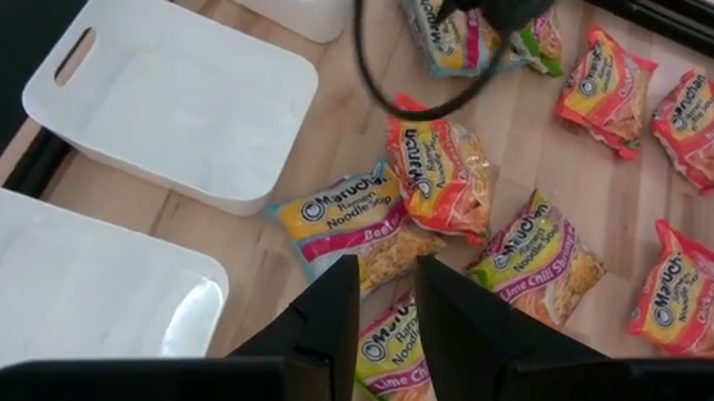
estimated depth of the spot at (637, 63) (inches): 21.1
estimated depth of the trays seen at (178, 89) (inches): 16.2
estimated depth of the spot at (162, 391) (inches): 1.4
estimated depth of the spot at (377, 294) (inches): 15.7
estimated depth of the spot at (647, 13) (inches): 22.6
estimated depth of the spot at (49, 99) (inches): 12.6
